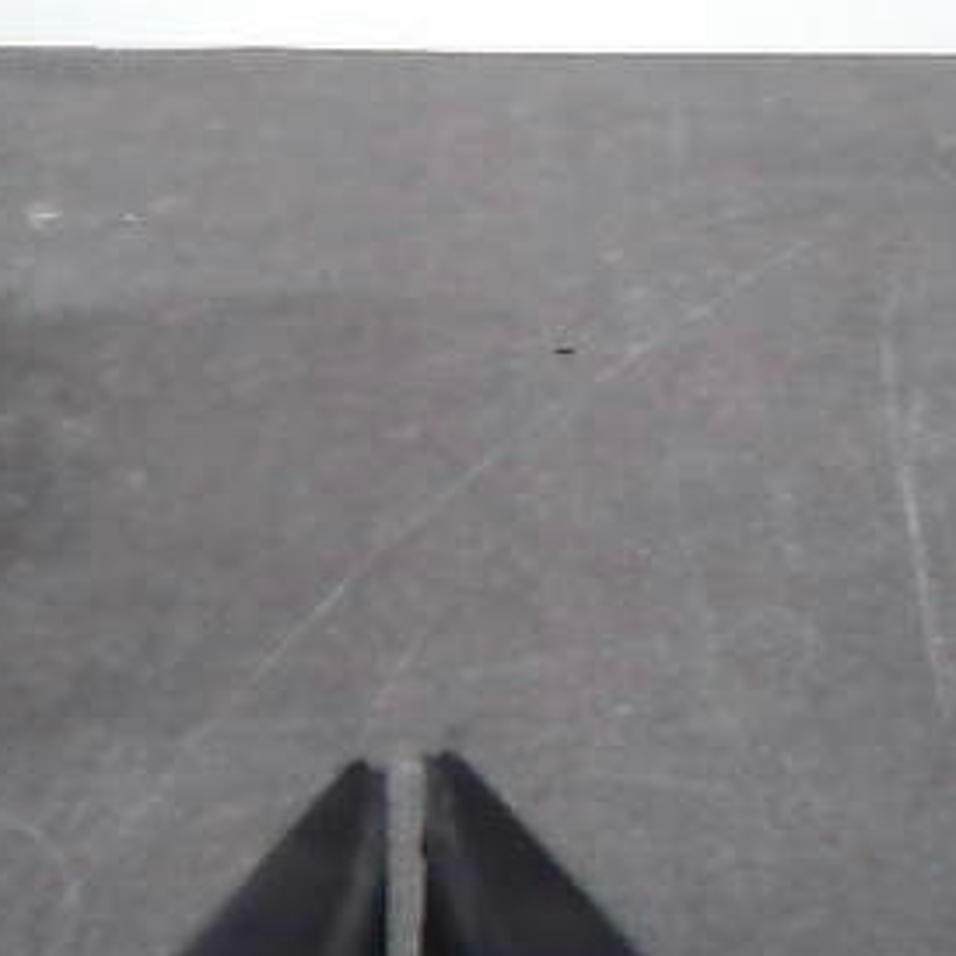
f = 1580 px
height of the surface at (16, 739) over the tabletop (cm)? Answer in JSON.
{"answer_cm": 0.0}
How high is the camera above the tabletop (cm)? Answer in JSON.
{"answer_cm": 21.8}
